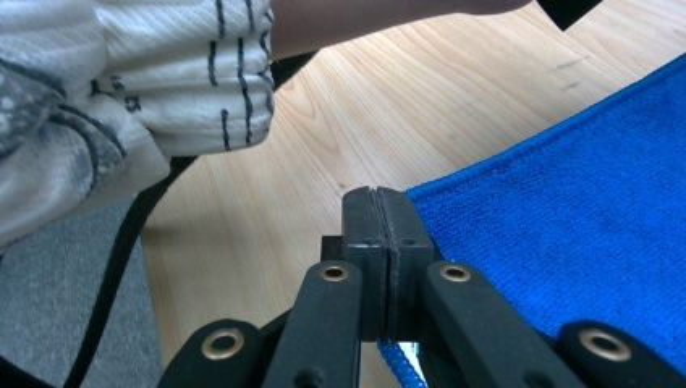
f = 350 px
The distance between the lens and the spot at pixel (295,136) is 24.2 cm.
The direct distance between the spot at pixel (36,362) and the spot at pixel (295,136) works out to 94.1 cm.
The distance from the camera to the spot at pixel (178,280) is 18.4 cm.
